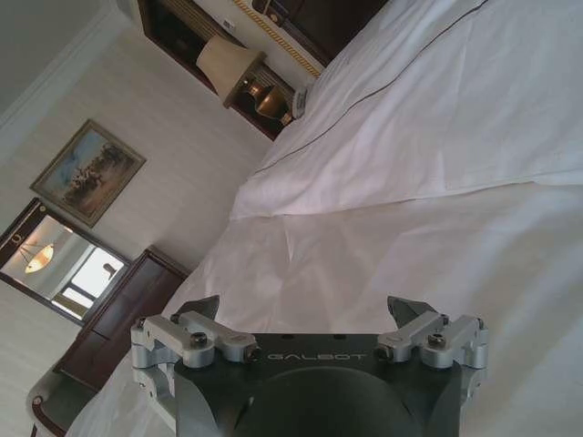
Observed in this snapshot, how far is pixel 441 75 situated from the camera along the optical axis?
0.35m

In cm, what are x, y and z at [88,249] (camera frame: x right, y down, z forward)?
(-177.2, 25.0, 315.8)

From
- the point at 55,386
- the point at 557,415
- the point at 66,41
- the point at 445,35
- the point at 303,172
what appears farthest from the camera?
the point at 66,41

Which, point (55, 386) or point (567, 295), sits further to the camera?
point (55, 386)

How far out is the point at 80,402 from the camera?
279.6cm

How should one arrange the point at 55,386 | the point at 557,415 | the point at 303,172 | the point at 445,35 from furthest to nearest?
1. the point at 55,386
2. the point at 303,172
3. the point at 445,35
4. the point at 557,415

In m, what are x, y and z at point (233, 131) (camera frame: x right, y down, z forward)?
(-0.536, -0.894, 3.529)

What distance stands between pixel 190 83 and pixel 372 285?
11.581 feet

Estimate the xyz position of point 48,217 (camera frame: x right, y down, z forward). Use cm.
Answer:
(-206.9, -4.1, 306.3)

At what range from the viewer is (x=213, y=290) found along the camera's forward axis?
0.87 m

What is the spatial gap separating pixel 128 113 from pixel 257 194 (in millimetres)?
2728

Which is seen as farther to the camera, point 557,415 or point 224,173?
point 224,173

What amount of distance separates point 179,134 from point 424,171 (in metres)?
3.35

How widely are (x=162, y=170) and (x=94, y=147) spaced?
2.008 ft

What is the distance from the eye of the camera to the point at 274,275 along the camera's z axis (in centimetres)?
58.0

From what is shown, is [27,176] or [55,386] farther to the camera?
[27,176]

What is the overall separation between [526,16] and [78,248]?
3.54m

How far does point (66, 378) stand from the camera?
2751 millimetres

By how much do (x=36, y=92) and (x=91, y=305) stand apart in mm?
1916

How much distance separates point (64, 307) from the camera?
3088 mm

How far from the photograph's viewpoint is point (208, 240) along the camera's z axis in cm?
346.7

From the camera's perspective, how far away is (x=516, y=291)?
21.3 cm

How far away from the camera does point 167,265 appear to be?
115.28 inches
